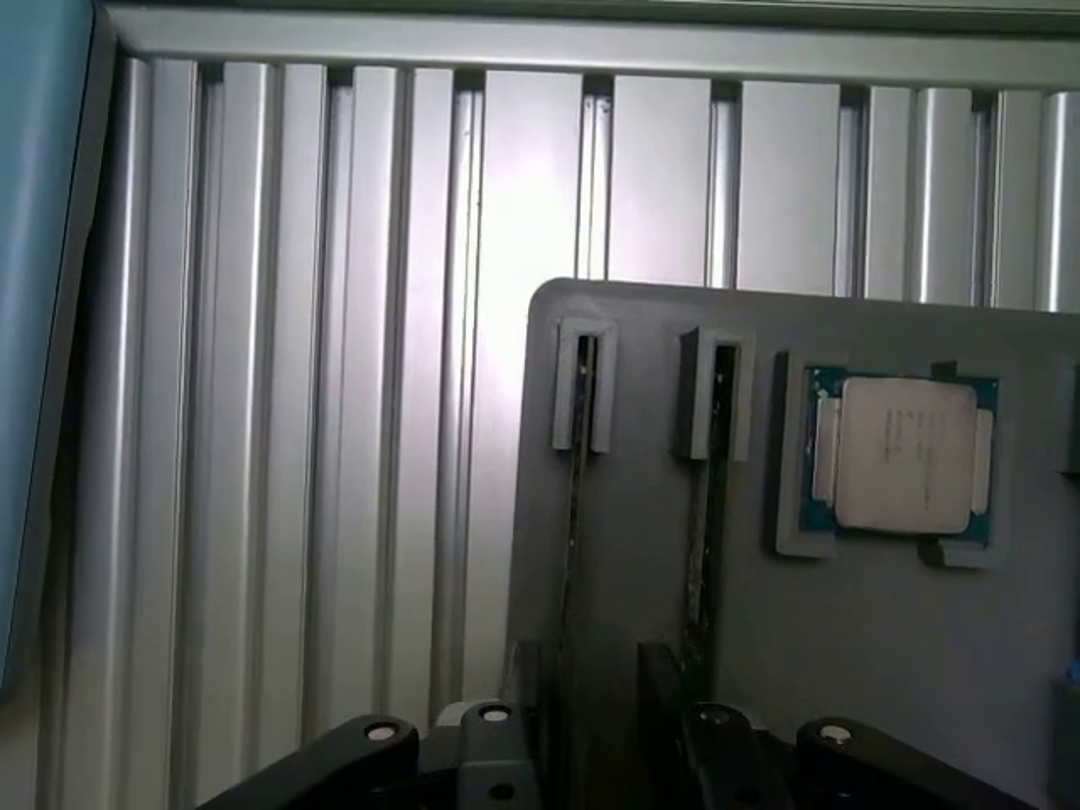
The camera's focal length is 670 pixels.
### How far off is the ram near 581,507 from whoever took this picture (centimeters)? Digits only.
19

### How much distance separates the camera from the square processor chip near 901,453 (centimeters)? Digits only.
18

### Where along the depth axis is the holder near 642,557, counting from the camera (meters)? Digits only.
0.19

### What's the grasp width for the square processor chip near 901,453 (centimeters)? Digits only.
4

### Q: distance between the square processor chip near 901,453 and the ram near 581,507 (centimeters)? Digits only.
9

